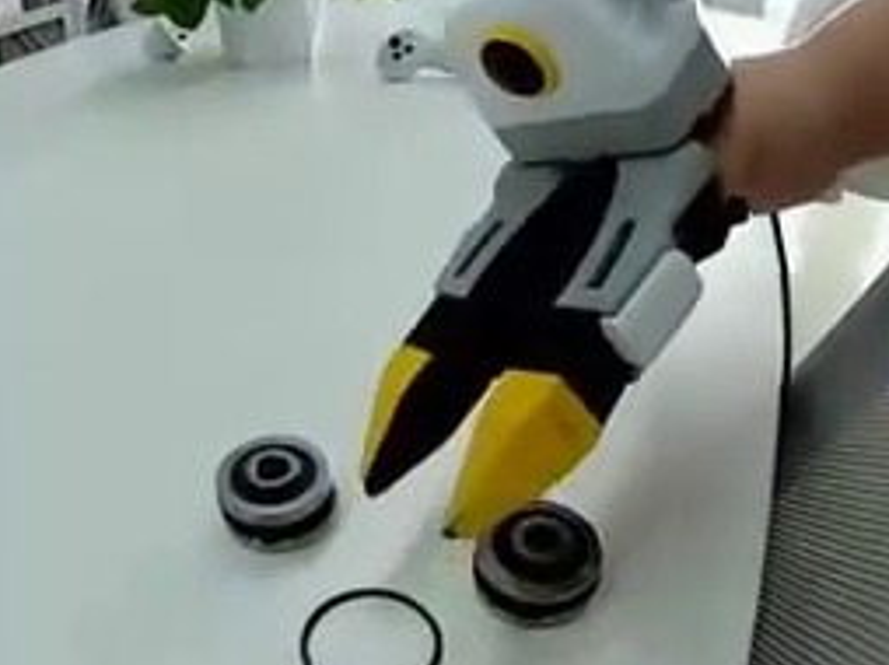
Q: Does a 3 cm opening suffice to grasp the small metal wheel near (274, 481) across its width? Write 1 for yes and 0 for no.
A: 0
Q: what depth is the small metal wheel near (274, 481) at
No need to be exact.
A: Roughly 25 cm from the viewpoint.
